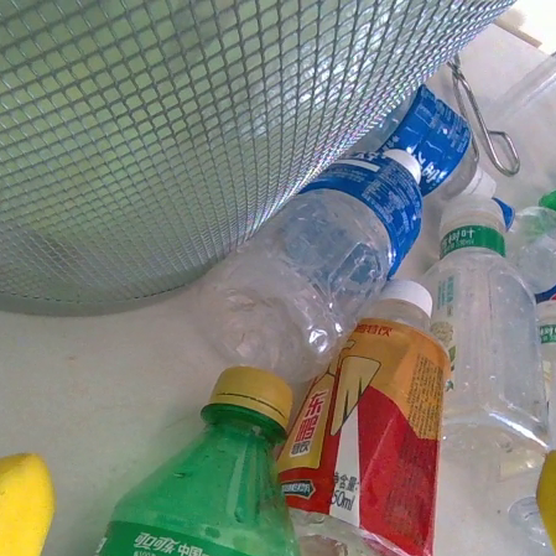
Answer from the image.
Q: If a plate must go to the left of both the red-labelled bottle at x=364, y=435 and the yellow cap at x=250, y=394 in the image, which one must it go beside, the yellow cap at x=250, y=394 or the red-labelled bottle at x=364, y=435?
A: the yellow cap
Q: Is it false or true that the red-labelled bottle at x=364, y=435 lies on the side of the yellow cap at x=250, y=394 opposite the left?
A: true
